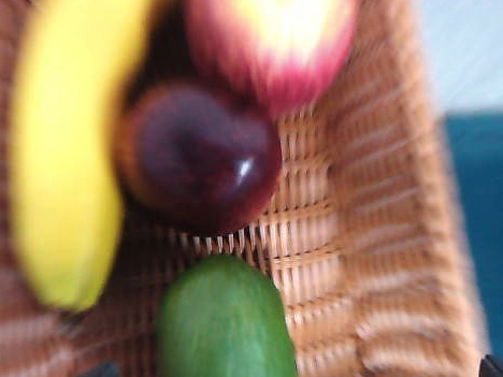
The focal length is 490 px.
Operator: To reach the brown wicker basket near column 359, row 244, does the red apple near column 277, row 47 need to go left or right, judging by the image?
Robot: right
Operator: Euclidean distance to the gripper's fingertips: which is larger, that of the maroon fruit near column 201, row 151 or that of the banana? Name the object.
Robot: the banana
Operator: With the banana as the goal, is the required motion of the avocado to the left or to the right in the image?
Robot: left
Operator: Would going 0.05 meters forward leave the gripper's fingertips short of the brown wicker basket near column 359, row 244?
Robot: yep
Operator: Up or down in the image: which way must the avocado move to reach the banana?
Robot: up
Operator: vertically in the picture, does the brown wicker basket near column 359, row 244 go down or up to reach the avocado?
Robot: down
